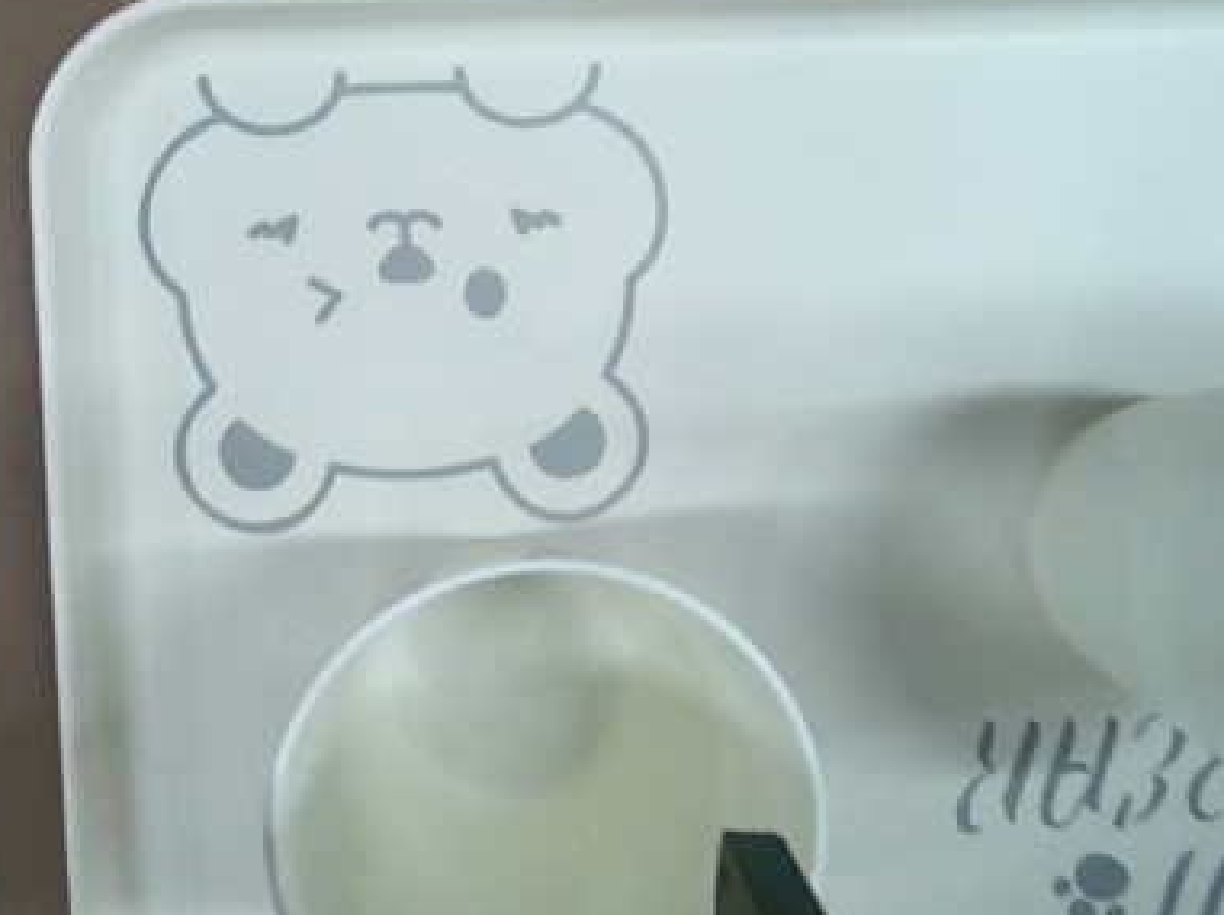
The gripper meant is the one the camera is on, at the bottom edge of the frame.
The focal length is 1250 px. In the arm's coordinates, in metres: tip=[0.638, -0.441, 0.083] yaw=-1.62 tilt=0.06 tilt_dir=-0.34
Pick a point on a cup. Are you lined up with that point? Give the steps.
Cup: at (522, 759)
Spot straight below the gripper: (367, 746)
Offset right in the image ≈ 0.030 m
Offset up in the image ≈ -0.008 m
Image right, in the arm's axes = (cos(yaw), sin(yaw)) = (cos(-1.62), sin(-1.62)) = (-0.049, -0.999)
Image up, in the arm's axes = (-sin(yaw), cos(yaw)) = (0.999, -0.049)
Move = offset right · image right + offset up · image up = 0.030 · (-0.049, -0.999) + (-0.008) · (0.999, -0.049) = (-0.009, -0.030) m
New position = tip + move = (0.638, -0.441) + (-0.009, -0.030) = (0.629, -0.471) m
Length of the move = √((-0.009)² + (-0.030)²) = 0.031 m
Lined up (within 0.02 m)? 0.031 ≥ 0.02, so no
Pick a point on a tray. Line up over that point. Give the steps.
Tray: at (785, 255)
Spot straight below the gripper: (367, 746)
Offset right in the image ≈ 0.084 m
Offset up in the image ≈ 0.093 m
Image right, in the arm's axes = (cos(yaw), sin(yaw)) = (cos(-1.62), sin(-1.62)) = (-0.049, -0.999)
Image up, in the arm's axes = (-sin(yaw), cos(yaw)) = (0.999, -0.049)
Move = offset right · image right + offset up · image up = 0.084 · (-0.049, -0.999) + 0.093 · (0.999, -0.049) = (0.089, -0.088) m
New position = tip + move = (0.638, -0.441) + (0.089, -0.088) = (0.727, -0.529) m
Length of the move = √(0.089² + (-0.088)²) = 0.125 m
Lined up before moving (within 0.02 m)? 0.125 ≥ 0.02, so no
